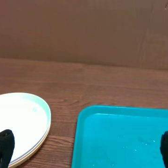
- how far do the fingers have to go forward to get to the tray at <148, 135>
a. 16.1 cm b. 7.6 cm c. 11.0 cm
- a. 16.1 cm
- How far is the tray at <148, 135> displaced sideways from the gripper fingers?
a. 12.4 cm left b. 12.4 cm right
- b. 12.4 cm right
